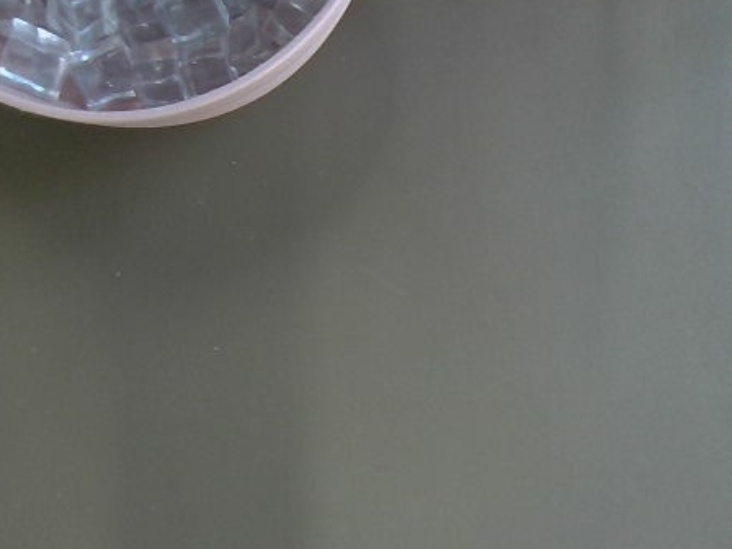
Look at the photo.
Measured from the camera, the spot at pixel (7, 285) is 14 inches away.
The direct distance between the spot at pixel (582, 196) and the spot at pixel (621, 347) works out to 3 inches.
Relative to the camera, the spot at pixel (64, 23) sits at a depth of 12 inches.
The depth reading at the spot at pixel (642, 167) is 14 inches.
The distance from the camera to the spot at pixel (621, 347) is 13 inches.
